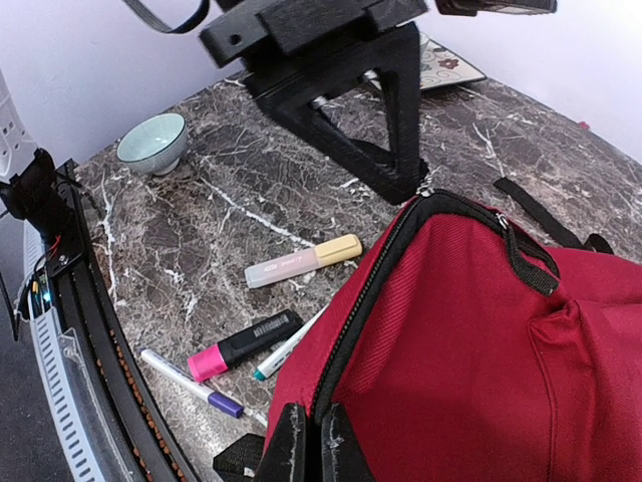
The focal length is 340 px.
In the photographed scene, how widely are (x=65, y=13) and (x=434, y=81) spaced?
659 millimetres

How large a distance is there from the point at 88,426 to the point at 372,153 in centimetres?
35.0

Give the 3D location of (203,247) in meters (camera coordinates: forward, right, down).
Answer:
(0.377, -0.123, 0.006)

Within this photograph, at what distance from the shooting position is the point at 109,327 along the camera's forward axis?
0.334 meters

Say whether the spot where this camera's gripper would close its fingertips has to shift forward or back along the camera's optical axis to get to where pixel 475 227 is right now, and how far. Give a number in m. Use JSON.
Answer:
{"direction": "forward", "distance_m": 0.059}

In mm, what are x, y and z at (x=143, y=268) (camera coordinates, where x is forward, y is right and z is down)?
(371, -197, 31)

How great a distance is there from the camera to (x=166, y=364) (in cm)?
28.8

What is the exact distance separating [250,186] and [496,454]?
0.383 meters

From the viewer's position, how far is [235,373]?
0.938 ft

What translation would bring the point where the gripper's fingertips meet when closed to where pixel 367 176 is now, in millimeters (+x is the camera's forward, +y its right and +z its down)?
(54, 24, -81)

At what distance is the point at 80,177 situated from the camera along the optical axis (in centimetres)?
51.8

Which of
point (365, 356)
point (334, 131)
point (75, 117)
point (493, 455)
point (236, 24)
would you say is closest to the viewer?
point (236, 24)

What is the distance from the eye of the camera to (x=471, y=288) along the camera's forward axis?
168mm

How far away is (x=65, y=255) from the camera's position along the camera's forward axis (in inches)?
15.36

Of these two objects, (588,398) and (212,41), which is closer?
(212,41)

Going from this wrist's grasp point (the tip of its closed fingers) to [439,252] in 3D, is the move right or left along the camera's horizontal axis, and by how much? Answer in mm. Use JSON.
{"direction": "right", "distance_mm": 58}

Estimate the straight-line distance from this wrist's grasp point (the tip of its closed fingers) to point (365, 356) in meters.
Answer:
0.027

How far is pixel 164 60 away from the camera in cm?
58.4

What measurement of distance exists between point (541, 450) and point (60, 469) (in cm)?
41.4

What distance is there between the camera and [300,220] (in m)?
0.382

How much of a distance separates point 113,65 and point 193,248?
44.6 centimetres

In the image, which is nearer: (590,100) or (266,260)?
(266,260)

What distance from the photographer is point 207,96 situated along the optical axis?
1.982ft

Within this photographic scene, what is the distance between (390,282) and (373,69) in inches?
3.07

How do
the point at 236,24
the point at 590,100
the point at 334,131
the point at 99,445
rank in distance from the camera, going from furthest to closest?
the point at 590,100, the point at 99,445, the point at 334,131, the point at 236,24

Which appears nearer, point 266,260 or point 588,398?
point 588,398

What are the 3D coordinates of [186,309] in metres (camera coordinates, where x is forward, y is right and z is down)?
(0.331, -0.128, 0.069)
